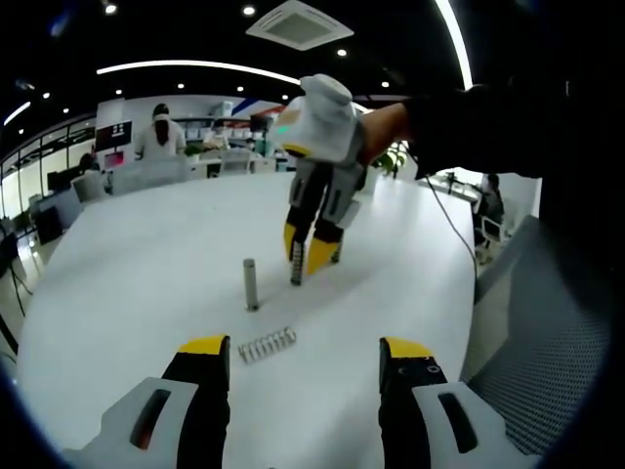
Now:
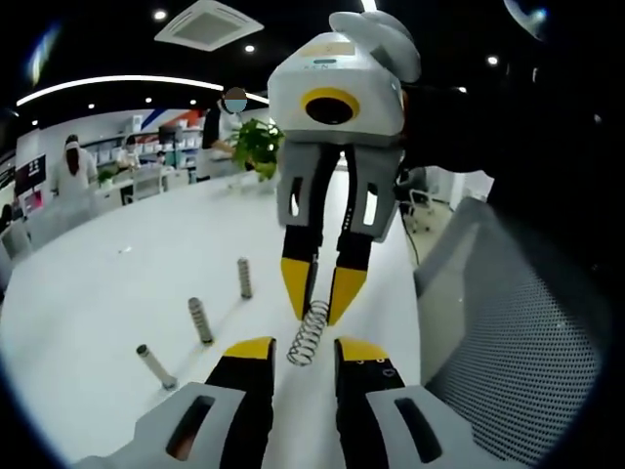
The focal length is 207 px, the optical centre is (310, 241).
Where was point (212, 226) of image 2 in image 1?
hidden
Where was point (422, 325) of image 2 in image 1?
[471, 327]
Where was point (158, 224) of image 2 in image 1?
[252, 197]
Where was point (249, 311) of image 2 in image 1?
[334, 273]
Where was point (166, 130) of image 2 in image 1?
[258, 119]
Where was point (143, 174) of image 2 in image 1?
[231, 156]
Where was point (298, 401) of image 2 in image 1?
[361, 345]
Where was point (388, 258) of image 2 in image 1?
[455, 265]
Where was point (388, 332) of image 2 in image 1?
[443, 317]
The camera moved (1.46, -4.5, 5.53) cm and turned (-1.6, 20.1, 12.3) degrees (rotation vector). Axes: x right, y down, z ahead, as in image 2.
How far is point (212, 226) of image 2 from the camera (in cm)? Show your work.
In image 1: hidden, so can't triangulate
Estimated depth ≈ 49.5 cm
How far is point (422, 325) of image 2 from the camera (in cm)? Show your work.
In image 1: (471, 327)
Lens distortion: too large to triangulate
Estimated depth ≈ 25.9 cm
